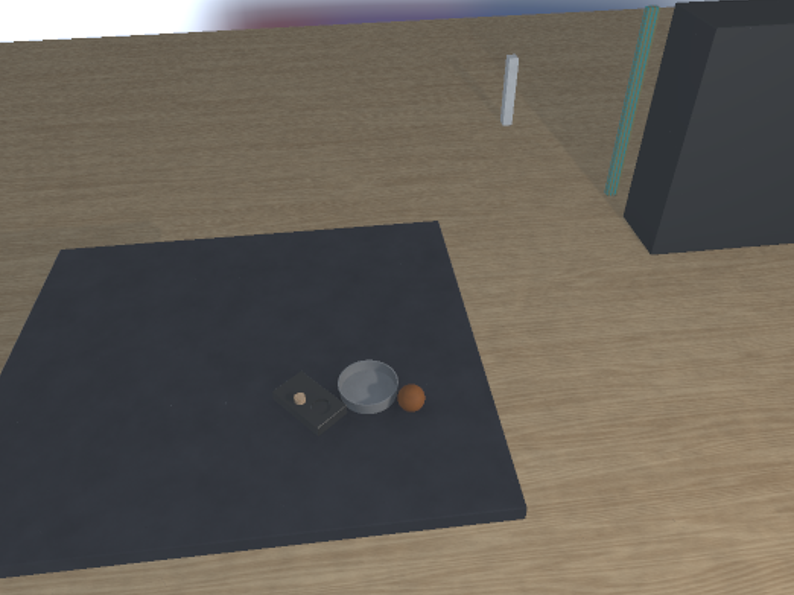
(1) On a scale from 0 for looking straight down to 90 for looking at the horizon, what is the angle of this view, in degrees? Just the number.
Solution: 49
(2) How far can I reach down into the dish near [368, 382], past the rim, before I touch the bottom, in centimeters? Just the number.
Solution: 2
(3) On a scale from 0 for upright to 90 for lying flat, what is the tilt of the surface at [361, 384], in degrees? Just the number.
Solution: 90
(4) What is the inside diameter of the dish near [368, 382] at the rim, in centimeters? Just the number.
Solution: 9
